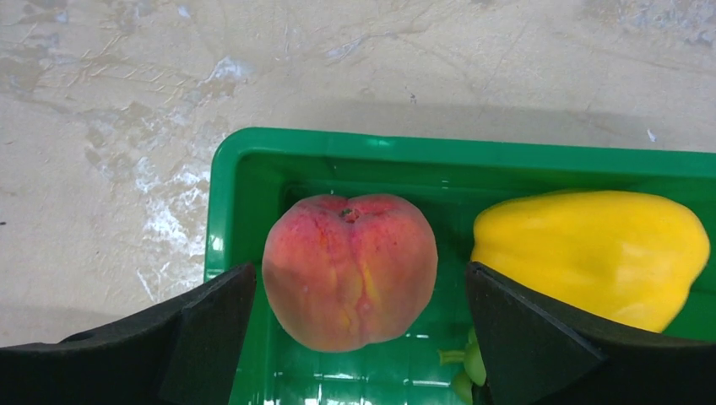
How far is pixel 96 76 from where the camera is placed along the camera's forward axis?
0.22 meters

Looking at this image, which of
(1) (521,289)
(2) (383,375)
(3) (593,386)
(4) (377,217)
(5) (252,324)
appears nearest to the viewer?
(3) (593,386)

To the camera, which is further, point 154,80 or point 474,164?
point 154,80

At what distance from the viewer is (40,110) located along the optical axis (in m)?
0.22

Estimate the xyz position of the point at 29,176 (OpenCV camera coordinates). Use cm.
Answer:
(-20.5, -1.9, 22.1)

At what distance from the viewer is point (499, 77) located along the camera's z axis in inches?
8.74

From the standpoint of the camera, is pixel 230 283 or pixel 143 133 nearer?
pixel 230 283

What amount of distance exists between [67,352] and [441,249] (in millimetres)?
183

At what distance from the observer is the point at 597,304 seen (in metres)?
0.15

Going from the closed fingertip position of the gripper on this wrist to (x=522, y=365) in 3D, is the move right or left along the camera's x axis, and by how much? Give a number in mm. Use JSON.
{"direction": "right", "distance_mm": 43}

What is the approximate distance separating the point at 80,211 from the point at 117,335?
0.19m

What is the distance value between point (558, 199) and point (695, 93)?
145mm

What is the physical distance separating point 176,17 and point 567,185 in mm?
245

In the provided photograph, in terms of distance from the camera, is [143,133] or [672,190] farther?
[143,133]

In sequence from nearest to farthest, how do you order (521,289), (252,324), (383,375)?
(521,289) < (252,324) < (383,375)

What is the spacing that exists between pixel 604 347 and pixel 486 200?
15.4 cm

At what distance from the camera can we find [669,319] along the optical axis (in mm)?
150

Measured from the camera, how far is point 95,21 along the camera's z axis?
8.87 inches

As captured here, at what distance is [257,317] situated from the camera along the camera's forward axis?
188 mm

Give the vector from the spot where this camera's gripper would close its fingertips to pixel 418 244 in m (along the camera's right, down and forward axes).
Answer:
(0.024, -0.011, 0.004)

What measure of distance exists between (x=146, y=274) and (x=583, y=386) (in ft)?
0.75

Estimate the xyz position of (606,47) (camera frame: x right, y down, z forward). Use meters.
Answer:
(0.148, -0.098, 0.222)

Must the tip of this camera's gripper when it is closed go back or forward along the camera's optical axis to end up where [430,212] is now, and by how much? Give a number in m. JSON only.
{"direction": "forward", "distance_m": 0.067}

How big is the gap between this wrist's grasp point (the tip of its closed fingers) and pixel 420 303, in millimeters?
31

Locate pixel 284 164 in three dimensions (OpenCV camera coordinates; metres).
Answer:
(-0.039, -0.021, 0.178)

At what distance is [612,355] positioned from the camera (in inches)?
2.42

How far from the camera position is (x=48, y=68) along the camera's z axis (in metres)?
0.22
